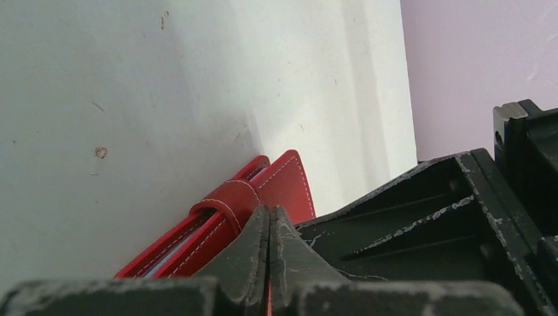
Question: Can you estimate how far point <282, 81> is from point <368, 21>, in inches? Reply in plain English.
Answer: As the crow flies, point <368, 21> to point <282, 81> is 8.3 in.

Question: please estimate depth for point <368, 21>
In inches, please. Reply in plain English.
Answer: The depth of point <368, 21> is 15.1 in.

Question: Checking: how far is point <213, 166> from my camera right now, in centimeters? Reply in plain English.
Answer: In camera coordinates, point <213, 166> has a depth of 16.2 cm.

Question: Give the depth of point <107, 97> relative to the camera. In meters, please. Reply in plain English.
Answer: The distance from the camera to point <107, 97> is 0.118 m.

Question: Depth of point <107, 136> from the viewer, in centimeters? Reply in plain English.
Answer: Measured from the camera, point <107, 136> is 11.7 cm away.

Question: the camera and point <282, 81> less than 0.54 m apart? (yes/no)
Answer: Yes.

